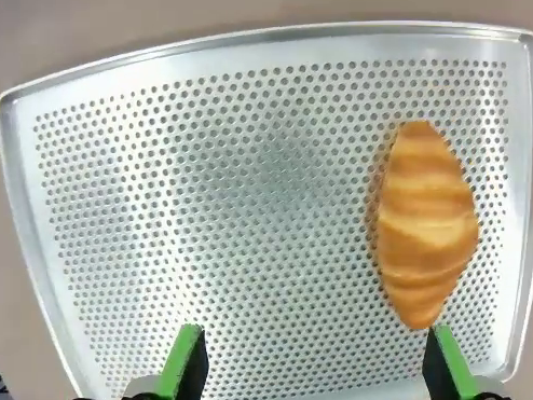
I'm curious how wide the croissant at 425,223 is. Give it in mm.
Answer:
69
